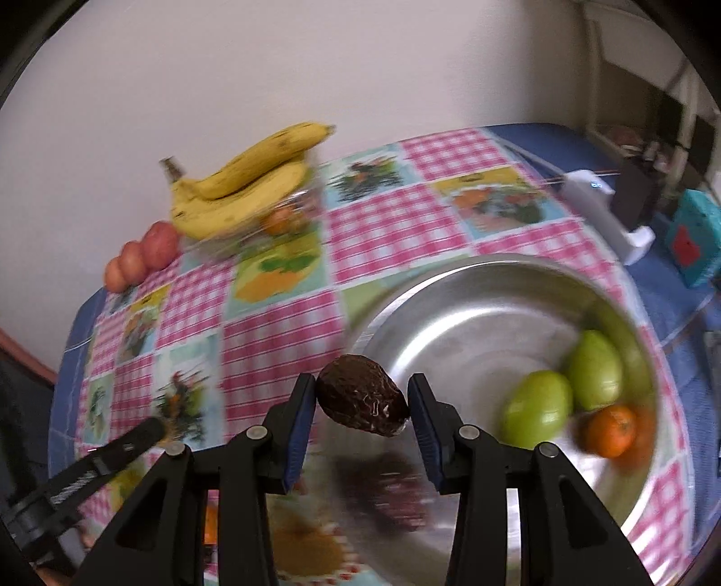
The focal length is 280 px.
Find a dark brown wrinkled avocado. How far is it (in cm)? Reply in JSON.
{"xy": [356, 393], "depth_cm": 11.0}
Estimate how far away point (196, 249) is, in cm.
27.1
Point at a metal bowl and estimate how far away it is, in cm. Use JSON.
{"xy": [476, 324], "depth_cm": 19.1}
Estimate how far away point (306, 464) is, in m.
0.17
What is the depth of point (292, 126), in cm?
24.8
